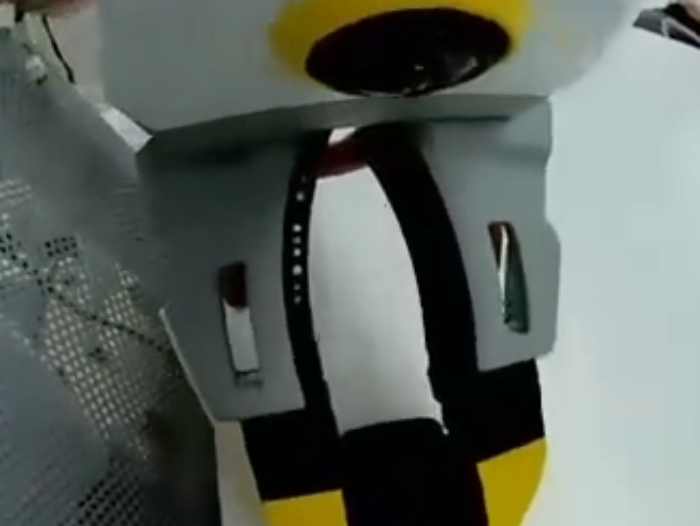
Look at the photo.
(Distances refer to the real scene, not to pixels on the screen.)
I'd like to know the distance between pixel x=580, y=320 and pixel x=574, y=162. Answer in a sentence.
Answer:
The Euclidean distance from pixel x=580, y=320 to pixel x=574, y=162 measures 139 millimetres.
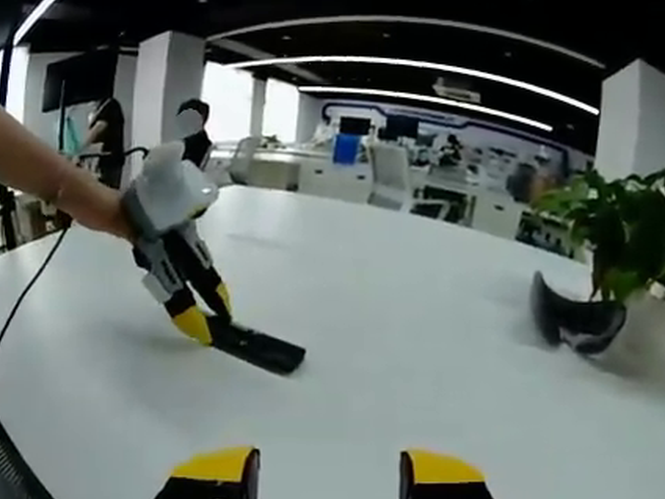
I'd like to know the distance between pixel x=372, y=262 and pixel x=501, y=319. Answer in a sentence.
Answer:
The Euclidean distance from pixel x=372, y=262 to pixel x=501, y=319 measures 258 millimetres.
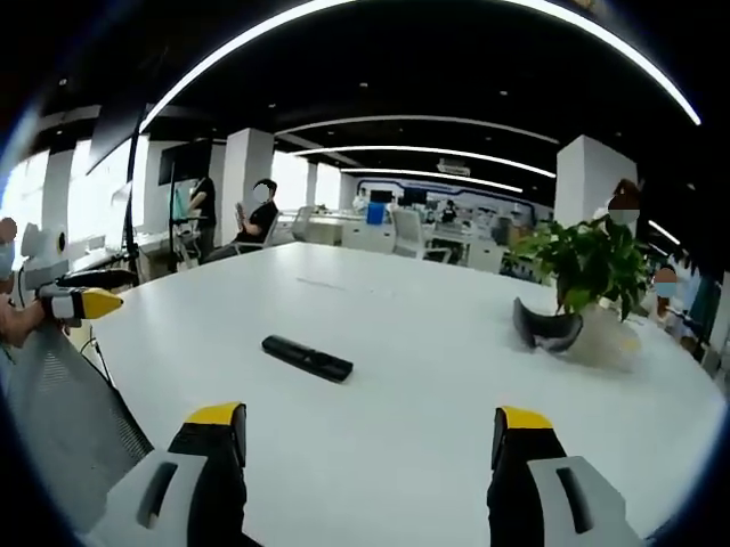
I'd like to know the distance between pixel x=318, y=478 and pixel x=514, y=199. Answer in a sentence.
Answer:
The Euclidean distance from pixel x=318, y=478 to pixel x=514, y=199 measures 5664 millimetres.
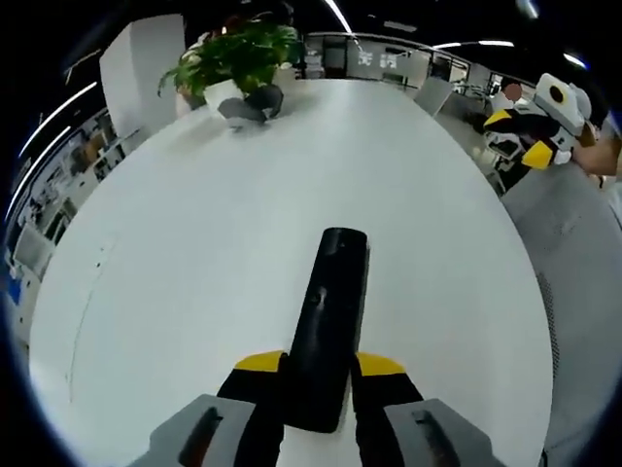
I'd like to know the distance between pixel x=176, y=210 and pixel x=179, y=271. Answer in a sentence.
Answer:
The Euclidean distance from pixel x=176, y=210 to pixel x=179, y=271 measures 108 millimetres.
